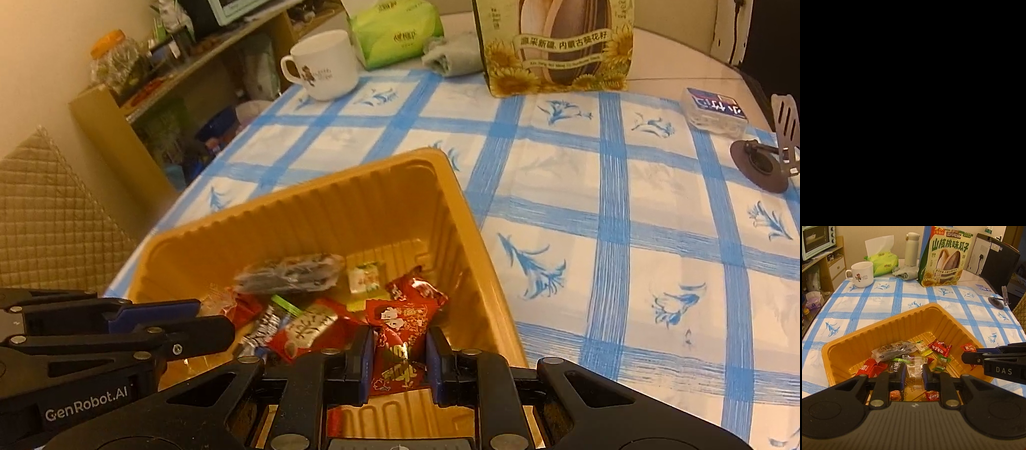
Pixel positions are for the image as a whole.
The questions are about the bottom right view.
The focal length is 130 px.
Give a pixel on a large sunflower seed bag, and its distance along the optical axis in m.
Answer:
[945, 258], 0.394 m

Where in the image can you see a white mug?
(861, 274)

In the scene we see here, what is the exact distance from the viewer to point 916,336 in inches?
12.23

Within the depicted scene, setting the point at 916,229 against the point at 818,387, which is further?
the point at 916,229

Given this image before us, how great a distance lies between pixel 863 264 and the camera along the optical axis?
16.07 inches

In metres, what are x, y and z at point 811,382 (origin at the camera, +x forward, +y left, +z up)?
(0.201, 0.224, -0.098)

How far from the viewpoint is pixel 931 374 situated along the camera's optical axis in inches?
4.03

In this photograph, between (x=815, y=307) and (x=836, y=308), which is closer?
(x=836, y=308)

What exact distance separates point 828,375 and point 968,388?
19.2 centimetres

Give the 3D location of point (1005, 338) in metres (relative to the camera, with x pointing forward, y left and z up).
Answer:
(0.348, -0.301, -0.004)

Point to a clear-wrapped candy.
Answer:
(914, 368)

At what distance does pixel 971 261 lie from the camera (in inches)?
36.61

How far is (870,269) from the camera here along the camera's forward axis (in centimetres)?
39.1

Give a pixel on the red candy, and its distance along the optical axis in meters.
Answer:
(967,346), 0.198 meters

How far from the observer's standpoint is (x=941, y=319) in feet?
0.945

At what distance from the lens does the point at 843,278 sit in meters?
1.048

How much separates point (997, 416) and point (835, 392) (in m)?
0.089

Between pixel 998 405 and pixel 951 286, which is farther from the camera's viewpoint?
pixel 951 286

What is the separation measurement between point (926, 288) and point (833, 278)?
0.915 m

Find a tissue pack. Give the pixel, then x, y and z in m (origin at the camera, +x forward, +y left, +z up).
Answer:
[882, 262], at (0.462, 0.135, 0.318)

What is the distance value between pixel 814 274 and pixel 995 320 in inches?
48.91

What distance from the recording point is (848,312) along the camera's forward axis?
34.1cm

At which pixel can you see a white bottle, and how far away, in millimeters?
[911,248], 524 millimeters
